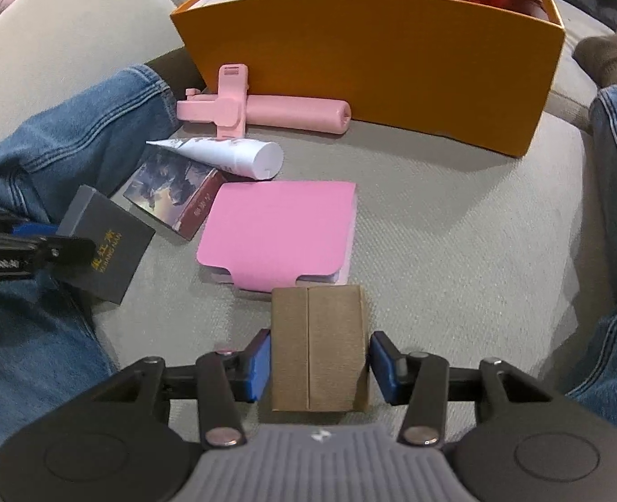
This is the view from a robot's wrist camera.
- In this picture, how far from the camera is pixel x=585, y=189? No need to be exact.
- 19 centimetres from the camera.
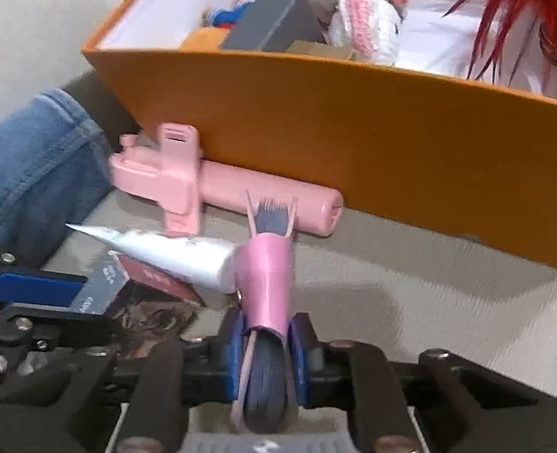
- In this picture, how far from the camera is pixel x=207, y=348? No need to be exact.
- 10 centimetres from the camera.
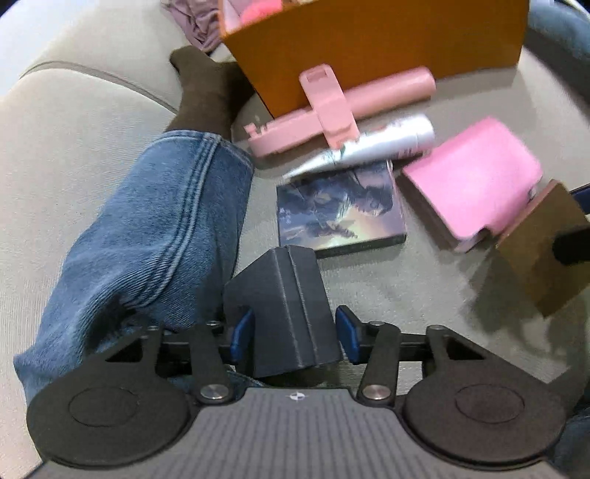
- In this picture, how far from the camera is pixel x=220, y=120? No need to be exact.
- 25 centimetres from the camera.
